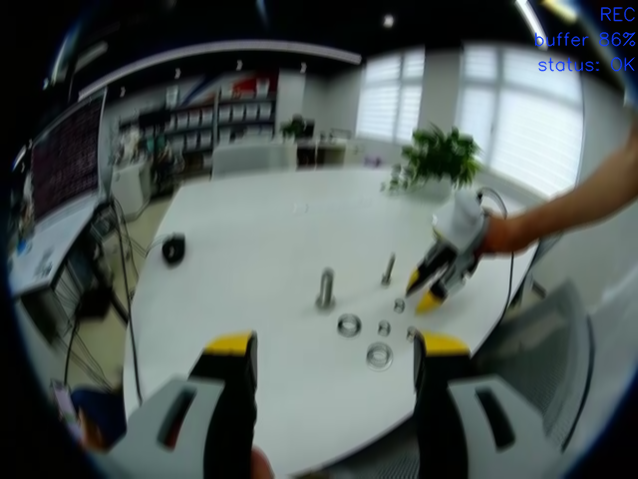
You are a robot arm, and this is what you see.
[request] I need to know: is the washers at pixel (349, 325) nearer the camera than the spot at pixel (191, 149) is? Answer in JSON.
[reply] {"estimate": true}
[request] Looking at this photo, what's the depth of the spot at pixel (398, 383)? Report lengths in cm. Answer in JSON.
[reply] {"estimate_cm": 22}
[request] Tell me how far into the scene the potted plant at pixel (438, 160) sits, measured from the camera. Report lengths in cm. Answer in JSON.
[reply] {"estimate_cm": 85}
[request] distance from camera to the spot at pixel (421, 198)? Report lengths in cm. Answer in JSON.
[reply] {"estimate_cm": 93}
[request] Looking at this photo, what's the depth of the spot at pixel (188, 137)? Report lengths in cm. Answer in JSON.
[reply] {"estimate_cm": 320}
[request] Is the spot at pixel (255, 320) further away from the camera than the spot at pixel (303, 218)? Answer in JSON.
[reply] {"estimate": false}
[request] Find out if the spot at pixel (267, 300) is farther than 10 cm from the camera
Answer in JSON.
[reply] {"estimate": true}
